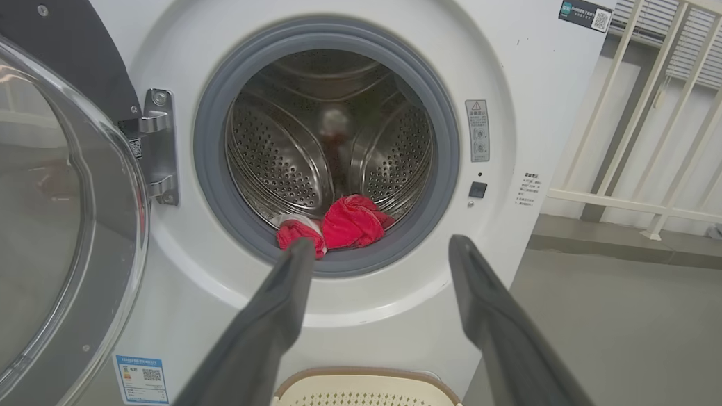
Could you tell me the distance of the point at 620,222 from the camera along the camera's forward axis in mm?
1454

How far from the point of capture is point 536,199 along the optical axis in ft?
1.472

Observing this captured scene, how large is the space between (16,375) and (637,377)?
114.2cm

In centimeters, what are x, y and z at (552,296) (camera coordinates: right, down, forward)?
(63.6, 31.1, 107.3)

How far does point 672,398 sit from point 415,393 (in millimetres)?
695

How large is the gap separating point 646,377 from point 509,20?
950mm

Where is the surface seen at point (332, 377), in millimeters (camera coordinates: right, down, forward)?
(-45, 279, 534)

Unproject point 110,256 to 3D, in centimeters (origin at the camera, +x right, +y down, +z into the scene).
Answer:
(-21.0, 4.5, 29.2)

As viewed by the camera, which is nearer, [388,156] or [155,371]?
[155,371]

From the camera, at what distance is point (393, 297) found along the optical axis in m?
0.516

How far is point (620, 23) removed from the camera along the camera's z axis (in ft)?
3.749

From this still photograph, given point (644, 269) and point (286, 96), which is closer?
point (286, 96)

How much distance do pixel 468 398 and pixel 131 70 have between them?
0.783 metres

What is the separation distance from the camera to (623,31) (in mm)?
1159

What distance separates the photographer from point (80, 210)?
29.2 centimetres

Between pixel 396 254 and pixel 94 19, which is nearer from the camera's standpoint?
pixel 94 19

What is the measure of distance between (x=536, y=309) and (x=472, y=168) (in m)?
0.768

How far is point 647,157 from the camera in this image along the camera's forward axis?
1.331 metres

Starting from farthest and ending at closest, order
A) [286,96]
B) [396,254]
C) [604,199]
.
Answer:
[604,199] → [286,96] → [396,254]

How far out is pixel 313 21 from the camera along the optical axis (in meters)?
0.375

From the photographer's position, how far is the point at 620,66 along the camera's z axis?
50.28 inches

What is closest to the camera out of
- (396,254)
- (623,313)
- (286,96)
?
(396,254)

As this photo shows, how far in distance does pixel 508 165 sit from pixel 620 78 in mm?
1289
